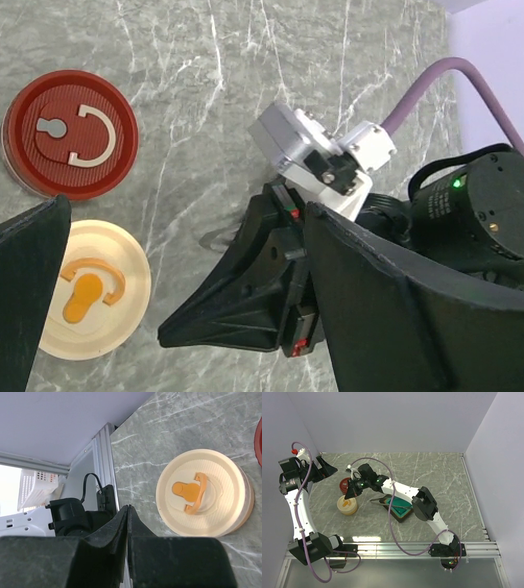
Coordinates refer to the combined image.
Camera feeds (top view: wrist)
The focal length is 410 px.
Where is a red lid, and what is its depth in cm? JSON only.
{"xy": [71, 134], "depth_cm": 35.6}
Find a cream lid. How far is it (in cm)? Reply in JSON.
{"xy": [90, 288], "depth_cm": 34.6}
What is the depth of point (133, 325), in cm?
36.1
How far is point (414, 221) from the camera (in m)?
0.24
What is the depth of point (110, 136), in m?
0.38
